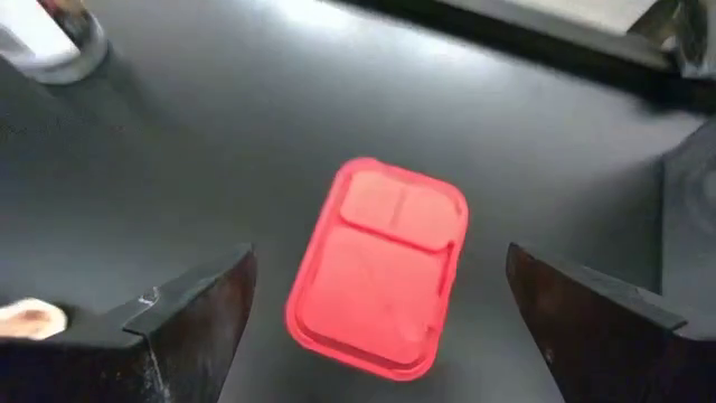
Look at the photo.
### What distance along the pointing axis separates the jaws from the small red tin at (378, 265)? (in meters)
About 0.005 meters along the axis.

